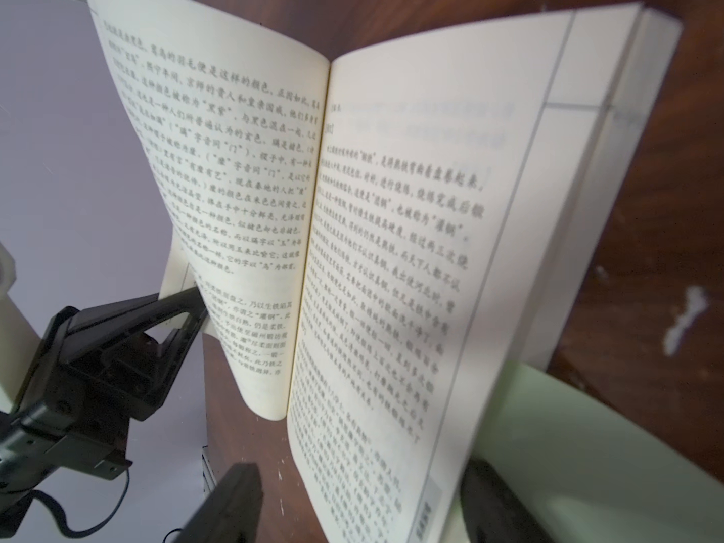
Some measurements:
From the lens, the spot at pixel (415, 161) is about 11.0 cm away.
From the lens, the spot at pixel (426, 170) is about 10.7 cm away.
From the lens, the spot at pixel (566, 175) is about 7.8 cm away.
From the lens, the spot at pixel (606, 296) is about 7.8 cm away.
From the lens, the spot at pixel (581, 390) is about 8.2 cm away.
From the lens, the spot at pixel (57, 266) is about 49.6 cm away.
